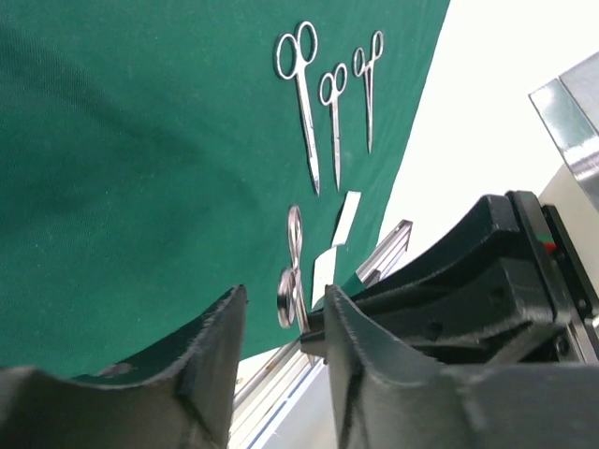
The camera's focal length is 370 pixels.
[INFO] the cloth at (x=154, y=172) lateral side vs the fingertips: left
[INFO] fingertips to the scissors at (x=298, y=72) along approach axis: 0.20 m
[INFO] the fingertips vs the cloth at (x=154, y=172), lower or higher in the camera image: lower
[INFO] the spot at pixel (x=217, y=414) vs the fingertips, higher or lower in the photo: lower
